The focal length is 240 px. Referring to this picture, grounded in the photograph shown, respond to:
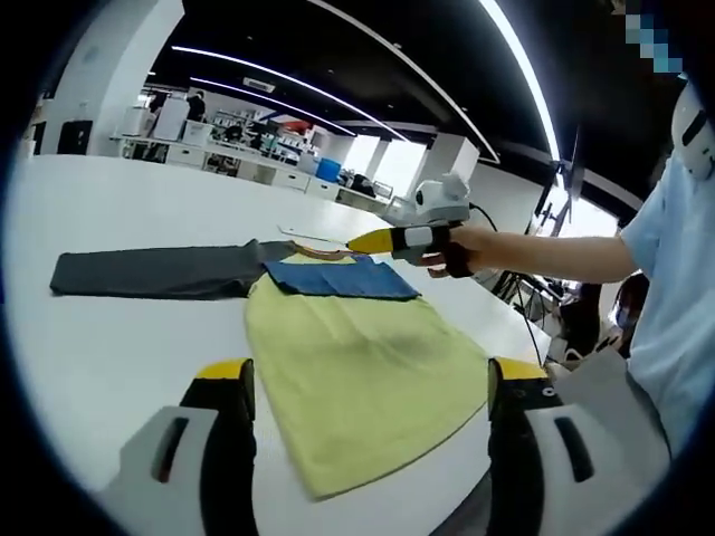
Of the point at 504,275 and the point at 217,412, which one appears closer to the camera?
the point at 217,412

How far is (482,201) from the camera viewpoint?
15.094 feet

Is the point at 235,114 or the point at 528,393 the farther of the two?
the point at 235,114

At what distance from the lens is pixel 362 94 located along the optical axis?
152.29 inches

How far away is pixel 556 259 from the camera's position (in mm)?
260

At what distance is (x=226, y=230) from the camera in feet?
1.374

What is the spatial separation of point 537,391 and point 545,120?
309.9 centimetres

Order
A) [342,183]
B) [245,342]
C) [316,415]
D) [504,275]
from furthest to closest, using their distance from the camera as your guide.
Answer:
[342,183] > [504,275] > [245,342] > [316,415]

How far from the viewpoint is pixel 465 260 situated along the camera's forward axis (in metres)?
0.316

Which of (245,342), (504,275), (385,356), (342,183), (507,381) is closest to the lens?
(507,381)

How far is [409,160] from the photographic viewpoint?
517.3cm

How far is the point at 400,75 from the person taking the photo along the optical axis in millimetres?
2799

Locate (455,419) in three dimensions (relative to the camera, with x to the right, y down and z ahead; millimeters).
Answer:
(98, 176, 210)

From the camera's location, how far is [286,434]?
138mm

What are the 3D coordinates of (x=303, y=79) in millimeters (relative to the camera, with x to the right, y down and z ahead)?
(-1329, -3722, 3581)

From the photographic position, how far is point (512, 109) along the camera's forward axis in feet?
7.758

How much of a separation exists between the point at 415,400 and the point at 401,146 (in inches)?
232.32

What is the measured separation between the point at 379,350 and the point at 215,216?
18.53 inches

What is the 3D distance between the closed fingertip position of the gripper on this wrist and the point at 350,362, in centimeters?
13.5

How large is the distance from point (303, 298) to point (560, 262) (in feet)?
1.243

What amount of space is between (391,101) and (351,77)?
93.2 cm

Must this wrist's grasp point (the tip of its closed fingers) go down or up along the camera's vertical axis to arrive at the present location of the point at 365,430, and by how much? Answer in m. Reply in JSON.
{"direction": "down", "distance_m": 0.097}

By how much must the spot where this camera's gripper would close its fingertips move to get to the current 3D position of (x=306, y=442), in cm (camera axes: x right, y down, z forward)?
(-4.5, 8.8, 1.4)

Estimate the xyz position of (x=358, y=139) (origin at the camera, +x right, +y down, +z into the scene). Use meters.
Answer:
(-0.266, -3.099, 5.319)

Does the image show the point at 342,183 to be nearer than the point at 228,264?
No

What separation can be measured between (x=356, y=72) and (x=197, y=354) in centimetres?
442.9

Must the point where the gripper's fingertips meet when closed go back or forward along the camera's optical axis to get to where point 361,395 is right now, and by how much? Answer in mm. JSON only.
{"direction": "forward", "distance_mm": 81}
